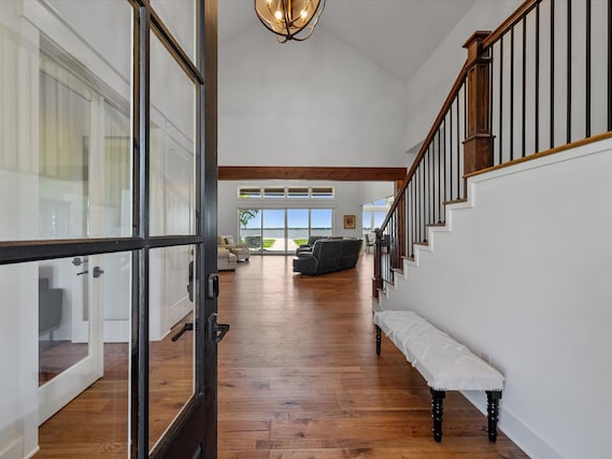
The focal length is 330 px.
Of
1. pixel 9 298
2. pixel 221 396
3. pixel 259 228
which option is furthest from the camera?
pixel 259 228

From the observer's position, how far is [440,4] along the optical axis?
4489mm

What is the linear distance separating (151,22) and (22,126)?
0.36m

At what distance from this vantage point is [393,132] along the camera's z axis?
21.4 feet

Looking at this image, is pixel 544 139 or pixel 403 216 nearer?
pixel 544 139

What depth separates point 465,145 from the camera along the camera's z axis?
2428mm

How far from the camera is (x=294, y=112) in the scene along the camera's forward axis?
6414 mm

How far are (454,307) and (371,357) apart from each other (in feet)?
3.06

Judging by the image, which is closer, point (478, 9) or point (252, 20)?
point (478, 9)

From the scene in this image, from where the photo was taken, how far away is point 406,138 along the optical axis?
255 inches

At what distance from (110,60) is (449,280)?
2.51 metres

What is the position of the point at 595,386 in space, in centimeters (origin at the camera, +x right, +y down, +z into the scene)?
(121, 66, 145)

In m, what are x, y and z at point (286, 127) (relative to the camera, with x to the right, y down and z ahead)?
(-0.38, -1.97, 6.42)

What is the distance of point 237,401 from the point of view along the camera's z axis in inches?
88.0

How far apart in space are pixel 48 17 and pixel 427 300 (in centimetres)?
295

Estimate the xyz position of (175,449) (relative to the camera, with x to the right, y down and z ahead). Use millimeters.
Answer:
(-314, 530, 786)

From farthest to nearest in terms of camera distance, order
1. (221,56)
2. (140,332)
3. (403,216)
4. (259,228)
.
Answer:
(259,228) > (221,56) > (403,216) > (140,332)

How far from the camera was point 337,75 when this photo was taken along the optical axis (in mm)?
6465

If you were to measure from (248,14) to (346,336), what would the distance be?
5828 mm

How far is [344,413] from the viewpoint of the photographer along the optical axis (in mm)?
2137

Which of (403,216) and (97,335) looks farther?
(403,216)

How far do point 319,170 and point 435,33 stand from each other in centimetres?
282

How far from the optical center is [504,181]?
6.51ft
